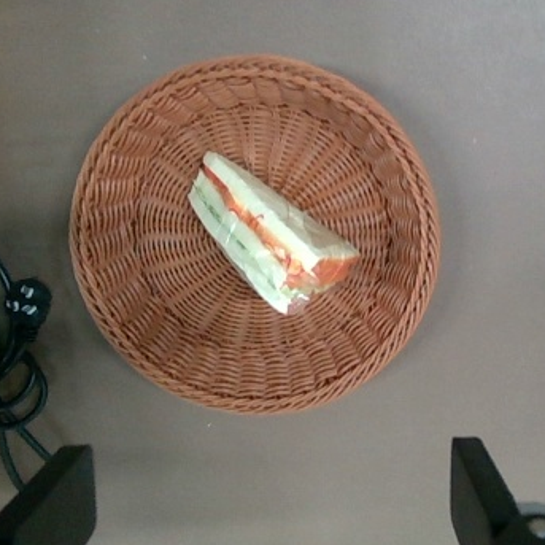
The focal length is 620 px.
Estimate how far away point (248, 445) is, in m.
0.57
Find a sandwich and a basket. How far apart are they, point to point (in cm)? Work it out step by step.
Sandwich: pixel (289, 258), depth ≈ 47.6 cm
Basket: pixel (167, 297), depth ≈ 52.9 cm
Difference across the image ≈ 11.7 cm
Depth difference = 52.9 − 47.6 = 5.3 cm
Total distance = √(difference across the image² + depth difference²) = √(11.7² + 5.3²) = 12.8 cm
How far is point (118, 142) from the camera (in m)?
0.48
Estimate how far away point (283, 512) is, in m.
0.58
